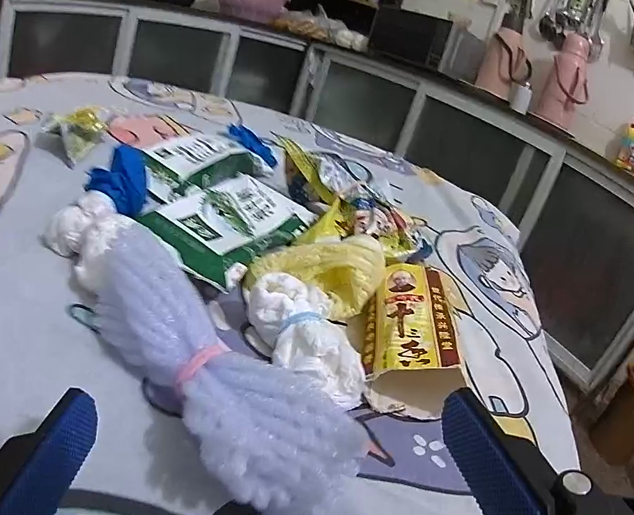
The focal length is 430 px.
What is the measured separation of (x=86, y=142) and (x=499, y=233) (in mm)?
577

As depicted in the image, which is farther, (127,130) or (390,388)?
(127,130)

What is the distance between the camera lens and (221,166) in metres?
0.394

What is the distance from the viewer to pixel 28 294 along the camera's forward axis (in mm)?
196

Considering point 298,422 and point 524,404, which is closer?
point 298,422

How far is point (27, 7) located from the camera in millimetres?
1048

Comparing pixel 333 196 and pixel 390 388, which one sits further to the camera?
pixel 333 196

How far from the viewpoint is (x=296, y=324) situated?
0.223 metres

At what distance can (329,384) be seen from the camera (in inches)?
8.34

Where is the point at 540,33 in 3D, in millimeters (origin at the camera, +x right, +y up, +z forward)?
(1034, 1002, 1553)

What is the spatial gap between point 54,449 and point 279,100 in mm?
2083

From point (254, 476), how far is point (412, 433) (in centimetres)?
11.6

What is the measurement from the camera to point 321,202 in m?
0.418

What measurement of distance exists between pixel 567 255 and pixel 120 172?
1.297 meters

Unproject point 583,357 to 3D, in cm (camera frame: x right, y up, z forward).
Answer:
(85.4, -30.6, 114.2)

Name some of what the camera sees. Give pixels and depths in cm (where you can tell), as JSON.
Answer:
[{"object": "tied white bag", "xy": [297, 325], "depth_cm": 22.3}, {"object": "yellow box", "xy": [410, 332], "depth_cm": 23.9}, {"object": "pale blue foam net", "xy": [200, 359]}, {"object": "small bin", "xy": [632, 408]}]

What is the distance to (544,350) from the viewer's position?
359 mm

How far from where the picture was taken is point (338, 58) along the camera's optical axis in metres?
1.784
